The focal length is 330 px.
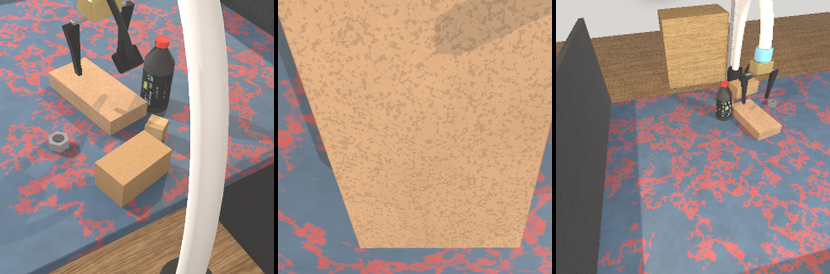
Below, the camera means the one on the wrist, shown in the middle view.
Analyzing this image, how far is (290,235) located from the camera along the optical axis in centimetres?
29.6

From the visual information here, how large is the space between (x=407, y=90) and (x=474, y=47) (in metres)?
0.03

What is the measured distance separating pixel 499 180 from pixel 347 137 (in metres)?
0.08

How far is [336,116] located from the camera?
151 mm

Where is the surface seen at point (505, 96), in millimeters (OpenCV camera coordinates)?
(39, -17, 139)

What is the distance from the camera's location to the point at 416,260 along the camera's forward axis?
1.034 feet

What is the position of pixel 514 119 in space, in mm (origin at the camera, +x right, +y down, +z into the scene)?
(45, -8, 147)

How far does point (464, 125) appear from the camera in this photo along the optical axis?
15.1cm

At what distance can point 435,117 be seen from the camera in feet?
0.49

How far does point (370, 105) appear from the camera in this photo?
0.15 metres

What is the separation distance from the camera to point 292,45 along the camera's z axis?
12.8 centimetres

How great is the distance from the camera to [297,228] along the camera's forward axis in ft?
0.94

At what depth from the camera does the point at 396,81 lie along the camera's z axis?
13.7 cm

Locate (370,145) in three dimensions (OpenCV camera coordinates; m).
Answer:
(-0.022, 0.004, 0.162)

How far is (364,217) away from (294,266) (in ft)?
0.59
